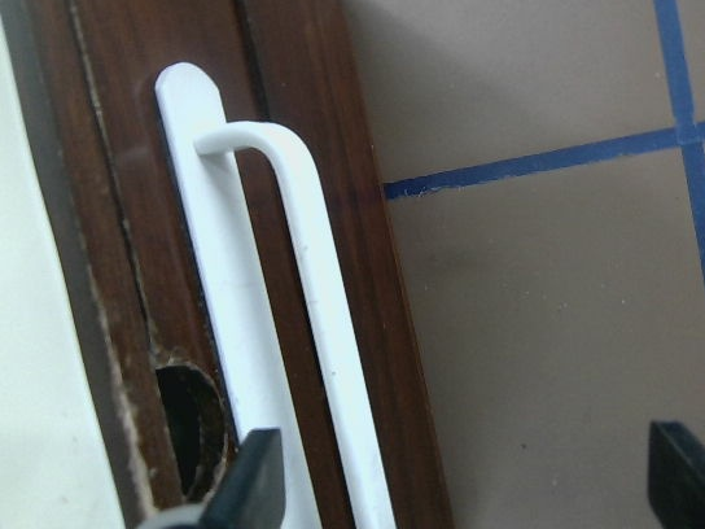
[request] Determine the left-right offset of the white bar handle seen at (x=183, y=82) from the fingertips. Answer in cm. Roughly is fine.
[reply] Looks like 8cm left.
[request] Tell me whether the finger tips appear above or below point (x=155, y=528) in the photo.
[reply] The finger tips appear above point (x=155, y=528) in the photo.
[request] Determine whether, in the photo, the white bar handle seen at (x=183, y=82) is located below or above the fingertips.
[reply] The white bar handle seen at (x=183, y=82) appears above the fingertips in the photo.
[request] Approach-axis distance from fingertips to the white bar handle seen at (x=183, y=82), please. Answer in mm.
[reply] Around 27mm forward.
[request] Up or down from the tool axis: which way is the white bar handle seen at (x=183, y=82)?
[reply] It's up in the gripper's frame.
